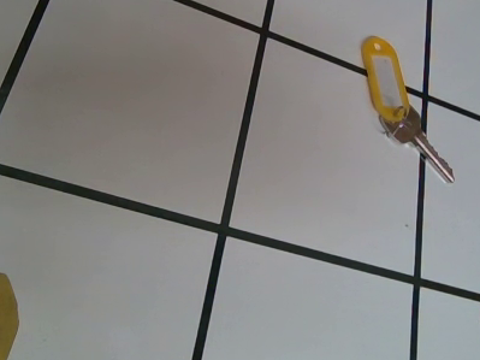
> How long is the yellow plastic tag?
about 5.0 cm
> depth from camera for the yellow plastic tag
about 26.1 cm
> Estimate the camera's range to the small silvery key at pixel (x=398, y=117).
about 25.1 cm
